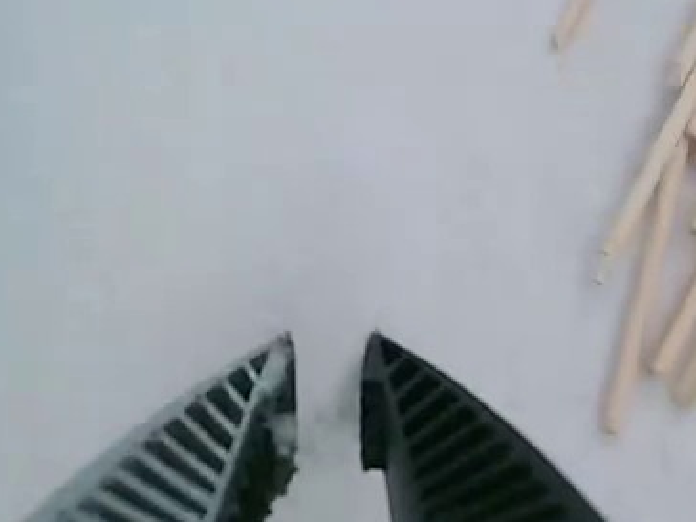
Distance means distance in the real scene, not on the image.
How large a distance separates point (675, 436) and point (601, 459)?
0.064 feet

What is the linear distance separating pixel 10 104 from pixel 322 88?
161mm

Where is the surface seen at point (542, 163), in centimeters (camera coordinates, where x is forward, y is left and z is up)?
(26.0, -5.8, 2.9)

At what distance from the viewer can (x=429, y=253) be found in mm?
269

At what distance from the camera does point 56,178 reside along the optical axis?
1.169 feet

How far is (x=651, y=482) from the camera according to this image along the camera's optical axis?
0.224 meters

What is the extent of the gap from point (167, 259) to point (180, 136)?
4.9cm

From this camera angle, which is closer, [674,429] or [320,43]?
[674,429]

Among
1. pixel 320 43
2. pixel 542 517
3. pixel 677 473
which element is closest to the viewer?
pixel 542 517

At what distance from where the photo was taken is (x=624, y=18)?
0.259 m

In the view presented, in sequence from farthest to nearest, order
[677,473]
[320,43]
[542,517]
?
[320,43] → [677,473] → [542,517]

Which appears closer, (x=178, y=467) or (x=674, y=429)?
(x=178, y=467)

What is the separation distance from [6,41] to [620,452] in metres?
0.317

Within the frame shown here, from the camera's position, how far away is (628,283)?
24.0cm

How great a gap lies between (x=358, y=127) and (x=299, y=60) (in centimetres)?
4.0

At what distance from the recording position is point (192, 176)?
32.4cm

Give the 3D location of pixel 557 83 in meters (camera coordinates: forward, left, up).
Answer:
(0.265, -0.064, 0.054)

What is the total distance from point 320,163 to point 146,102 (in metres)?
0.091

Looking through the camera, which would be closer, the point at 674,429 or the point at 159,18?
the point at 674,429

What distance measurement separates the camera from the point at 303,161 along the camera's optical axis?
301 millimetres

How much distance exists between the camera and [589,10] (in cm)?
26.6

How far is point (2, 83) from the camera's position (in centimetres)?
38.7

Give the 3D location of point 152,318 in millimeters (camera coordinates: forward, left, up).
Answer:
(313, 71, -21)
